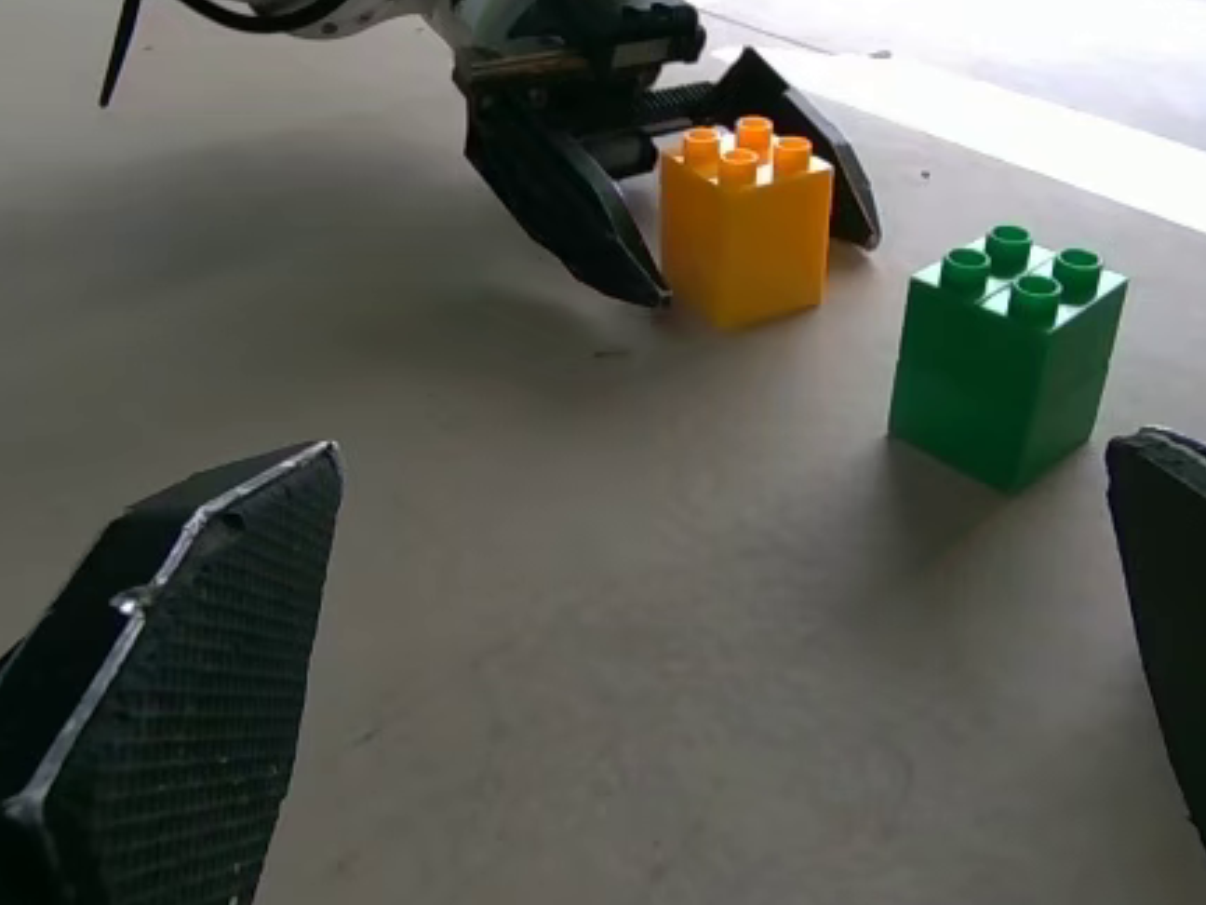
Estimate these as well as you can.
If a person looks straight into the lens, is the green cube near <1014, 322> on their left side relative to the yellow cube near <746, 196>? Yes
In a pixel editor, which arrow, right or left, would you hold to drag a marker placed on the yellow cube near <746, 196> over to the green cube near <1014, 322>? Right
